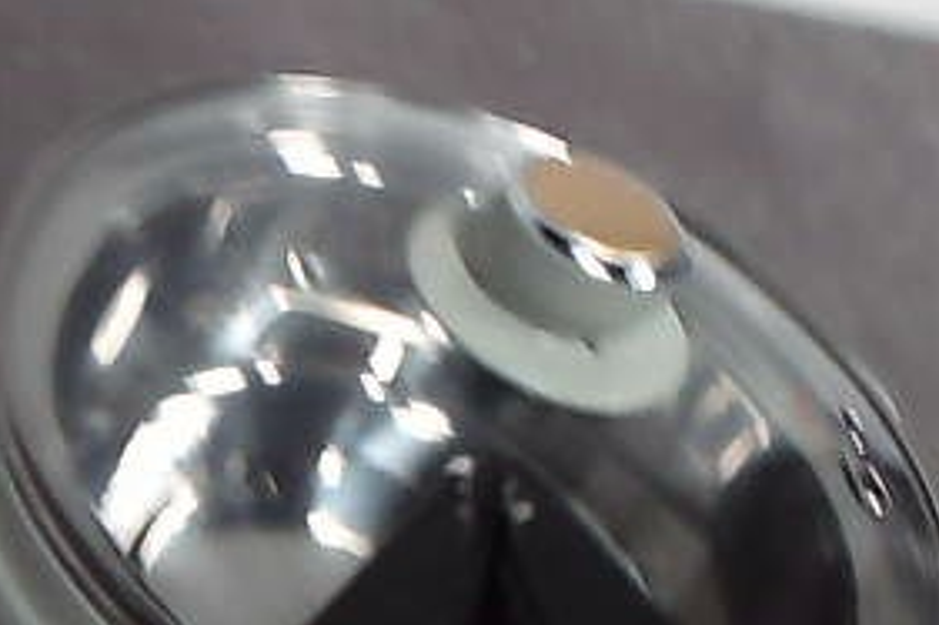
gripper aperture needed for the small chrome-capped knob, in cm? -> 5.4
